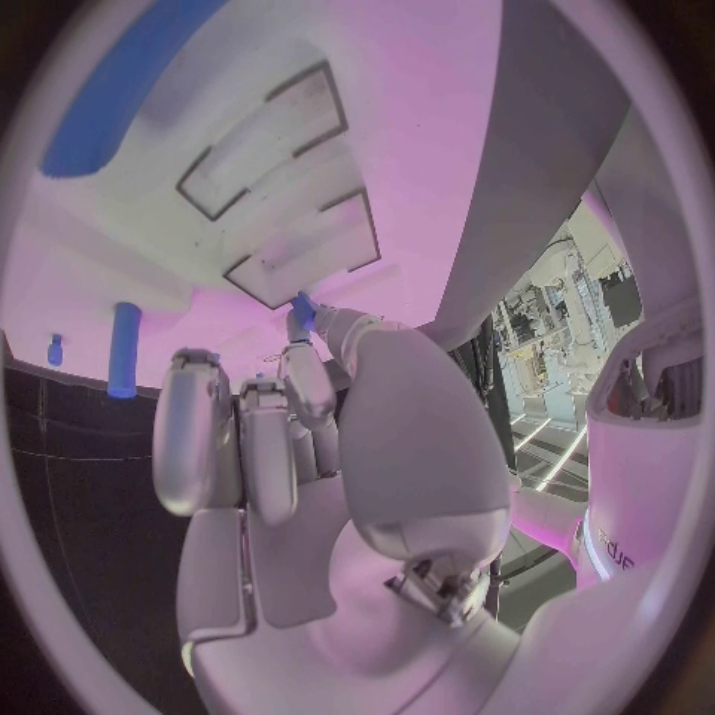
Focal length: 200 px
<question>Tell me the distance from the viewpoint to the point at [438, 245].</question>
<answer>That's 13.0 centimeters.</answer>
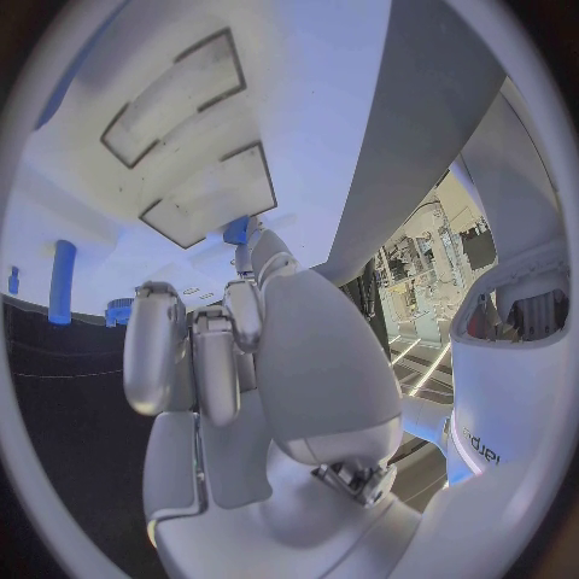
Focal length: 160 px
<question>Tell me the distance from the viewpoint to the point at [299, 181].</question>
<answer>That's 10.6 centimeters.</answer>
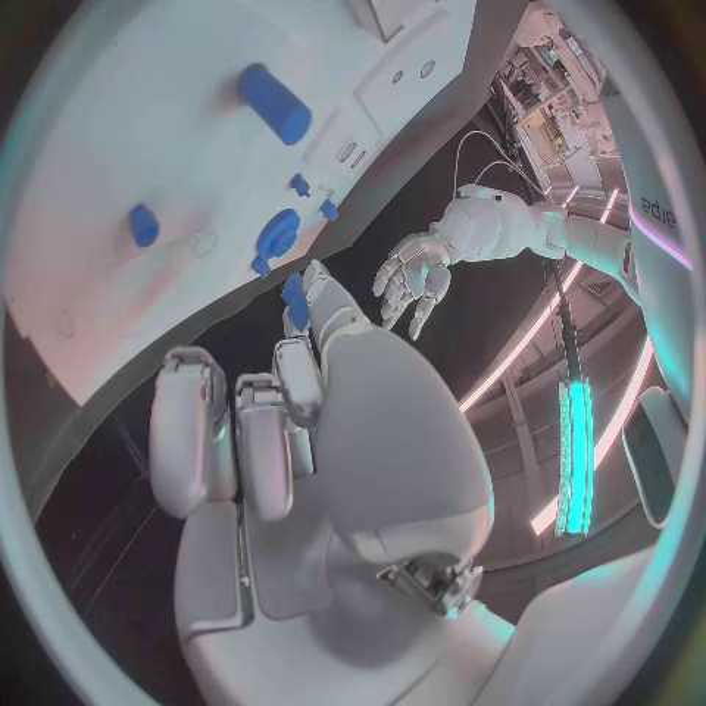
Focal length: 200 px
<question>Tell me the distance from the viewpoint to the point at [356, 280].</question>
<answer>That's 99.1 centimeters.</answer>
